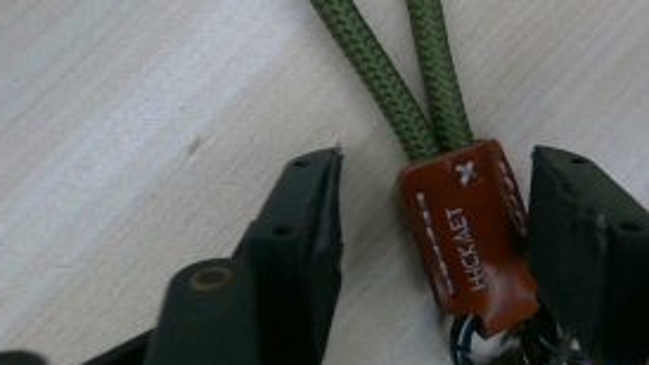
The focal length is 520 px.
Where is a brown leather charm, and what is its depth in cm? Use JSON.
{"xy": [460, 186], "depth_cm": 10.2}
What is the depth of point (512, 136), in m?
0.115
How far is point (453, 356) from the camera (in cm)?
11.2
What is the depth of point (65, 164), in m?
0.106
